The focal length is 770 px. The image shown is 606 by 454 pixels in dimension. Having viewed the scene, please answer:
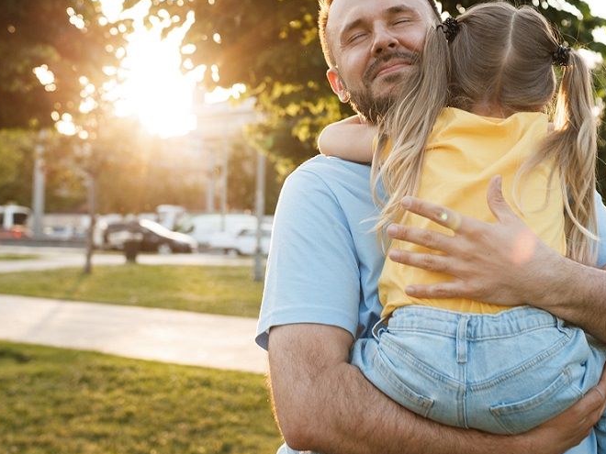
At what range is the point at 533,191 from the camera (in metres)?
1.53

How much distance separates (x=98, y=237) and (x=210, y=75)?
37.4 m

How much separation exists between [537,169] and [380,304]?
1.39 feet

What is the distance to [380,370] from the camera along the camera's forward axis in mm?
1419

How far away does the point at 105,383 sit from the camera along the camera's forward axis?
7.33 m

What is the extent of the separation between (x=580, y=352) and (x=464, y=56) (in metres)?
0.67

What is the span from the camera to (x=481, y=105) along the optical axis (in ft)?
5.41

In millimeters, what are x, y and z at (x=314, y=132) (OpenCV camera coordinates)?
(86, -694, 5635)

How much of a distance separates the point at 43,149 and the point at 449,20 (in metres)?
21.3

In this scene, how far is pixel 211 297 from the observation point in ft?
48.6

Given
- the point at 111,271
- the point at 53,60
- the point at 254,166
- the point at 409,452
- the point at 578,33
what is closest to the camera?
the point at 409,452

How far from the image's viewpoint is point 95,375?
7.59 m

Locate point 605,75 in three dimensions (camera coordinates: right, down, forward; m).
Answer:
(1.08, -0.54, 2.69)

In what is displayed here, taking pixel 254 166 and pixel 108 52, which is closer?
pixel 108 52

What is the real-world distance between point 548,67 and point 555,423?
0.76 metres

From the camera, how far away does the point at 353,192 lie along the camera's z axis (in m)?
1.62

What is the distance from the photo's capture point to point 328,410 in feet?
4.60

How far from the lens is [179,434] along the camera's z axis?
587cm

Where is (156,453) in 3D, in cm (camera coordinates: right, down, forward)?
(-101, 156, 542)

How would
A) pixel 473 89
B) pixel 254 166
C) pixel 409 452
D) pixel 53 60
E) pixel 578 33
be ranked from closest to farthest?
pixel 409 452 → pixel 473 89 → pixel 578 33 → pixel 53 60 → pixel 254 166

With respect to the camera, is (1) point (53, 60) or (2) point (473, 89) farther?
(1) point (53, 60)

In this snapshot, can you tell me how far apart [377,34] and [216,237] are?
3643cm
